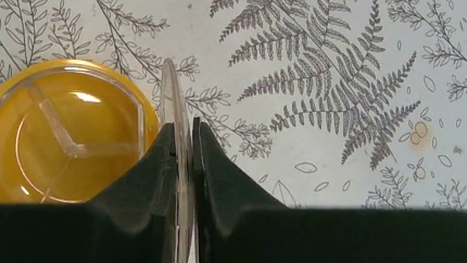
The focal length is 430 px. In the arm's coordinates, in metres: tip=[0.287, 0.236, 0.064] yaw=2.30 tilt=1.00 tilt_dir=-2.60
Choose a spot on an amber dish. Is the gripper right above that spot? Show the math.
Amber dish: pixel (65, 138)
Going straight down, the gripper lands at: (157, 129)
Gap right in the picture ≈ -0.041 m
Gap up in the picture ≈ -0.004 m
Picture right, in the arm's axes = (cos(yaw), sin(yaw)) = (cos(2.30), sin(2.30)) = (-0.666, 0.746)
Picture up, in the arm's axes = (-sin(yaw), cos(yaw)) = (-0.746, -0.666)
Move = gap right × picture right + gap up × picture up = -0.041 × (-0.666, 0.746) + (-0.004) × (-0.746, -0.666) = (0.030, -0.028) m
New position = tip + move = (0.287, 0.236) + (0.030, -0.028) = (0.317, 0.208) m
Length of the move = √(0.030² + (-0.028)²) = 0.041 m
Lined up (within 0.02 m)? 0.041 ≥ 0.02, so no
